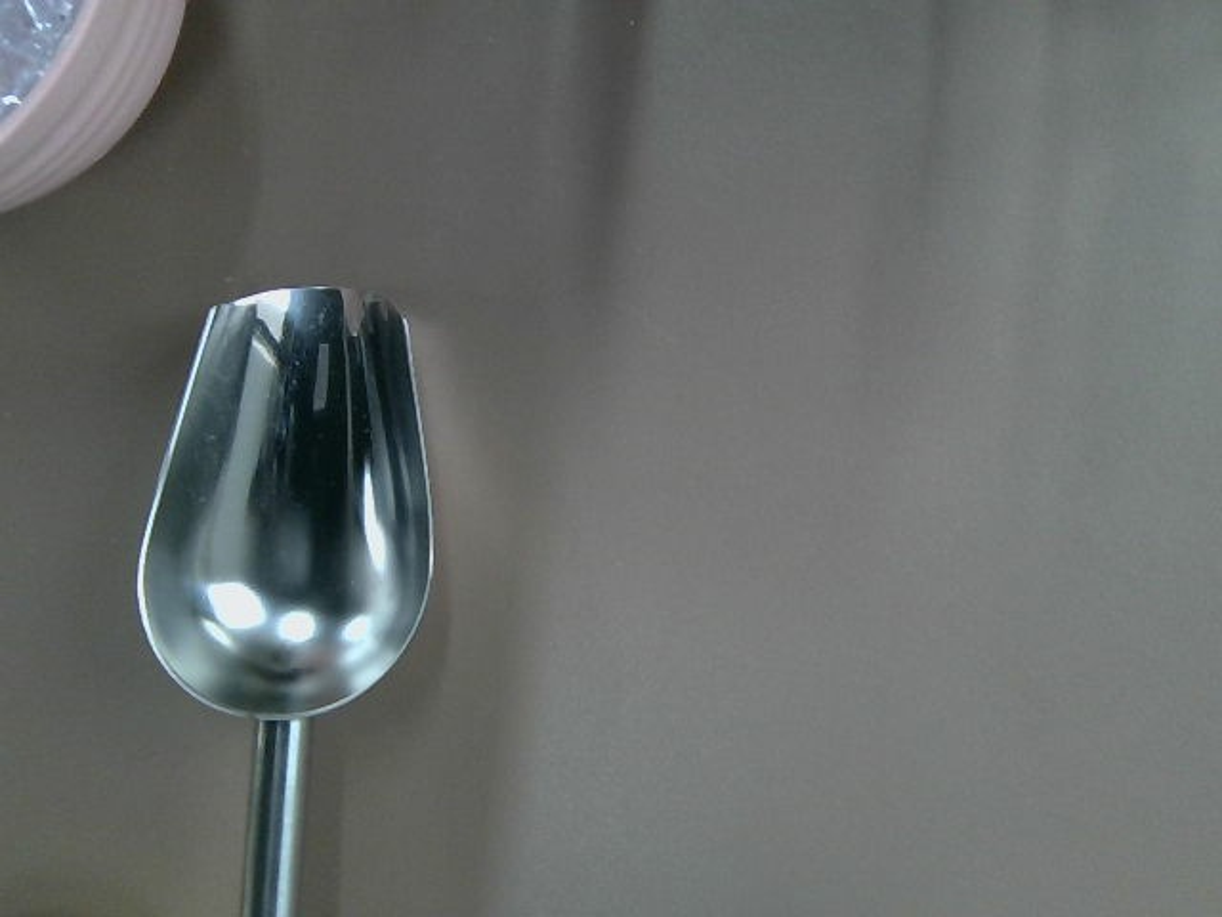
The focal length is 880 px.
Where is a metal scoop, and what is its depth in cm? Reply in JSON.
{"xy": [287, 558], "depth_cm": 29.0}
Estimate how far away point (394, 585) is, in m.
0.295
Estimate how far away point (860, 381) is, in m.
0.310
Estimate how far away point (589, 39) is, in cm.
30.7
